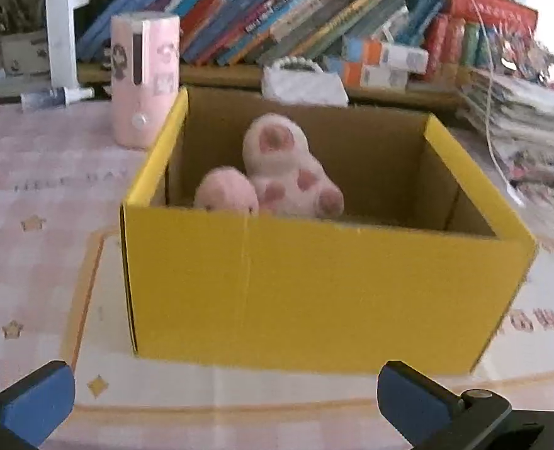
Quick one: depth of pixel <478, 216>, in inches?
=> 12.7 in.
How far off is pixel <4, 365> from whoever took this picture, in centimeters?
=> 26.6 cm.
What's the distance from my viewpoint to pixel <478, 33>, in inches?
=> 32.7 in.
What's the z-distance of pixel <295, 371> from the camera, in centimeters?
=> 29.9 cm.
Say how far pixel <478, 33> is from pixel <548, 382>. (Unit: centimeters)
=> 74.7 cm.
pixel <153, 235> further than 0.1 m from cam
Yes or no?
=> Yes.
